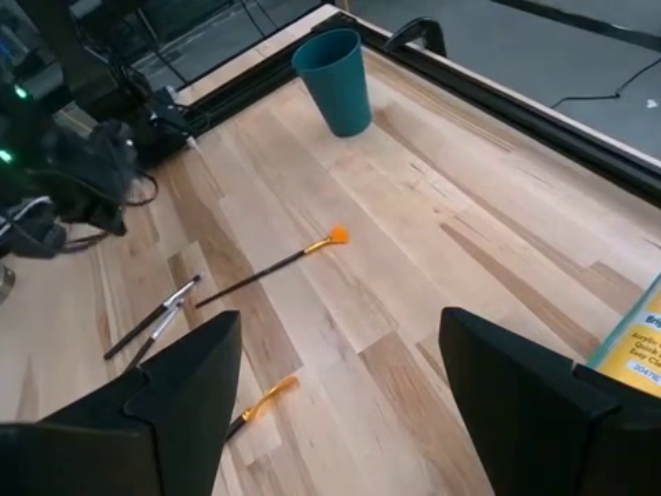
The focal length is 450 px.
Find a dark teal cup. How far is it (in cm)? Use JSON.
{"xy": [339, 64], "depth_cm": 48.5}
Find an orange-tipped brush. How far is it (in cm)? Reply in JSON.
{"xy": [339, 236], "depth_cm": 46.9}
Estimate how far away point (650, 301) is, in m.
0.25
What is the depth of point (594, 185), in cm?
40.2
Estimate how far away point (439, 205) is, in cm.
44.9
